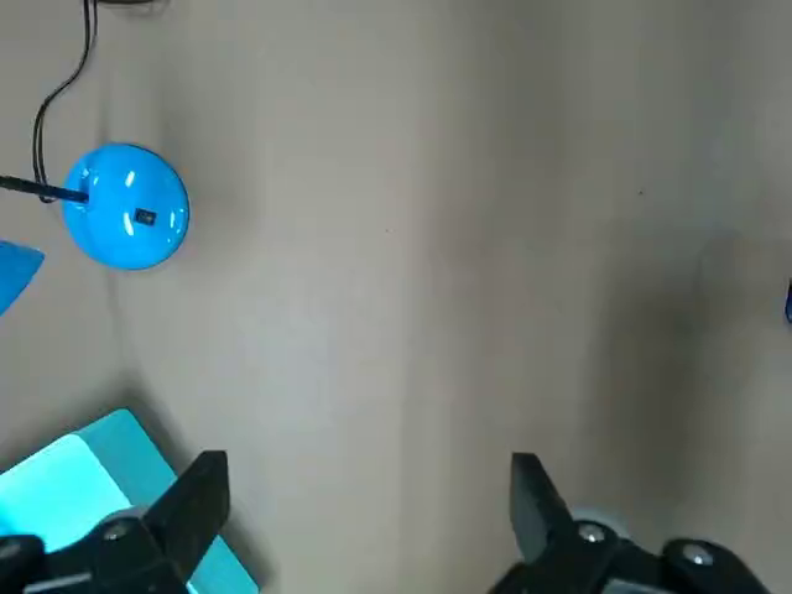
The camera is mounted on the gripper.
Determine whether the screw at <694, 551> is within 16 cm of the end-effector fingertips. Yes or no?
Yes.
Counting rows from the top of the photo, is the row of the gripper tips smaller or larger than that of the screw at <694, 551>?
Smaller.
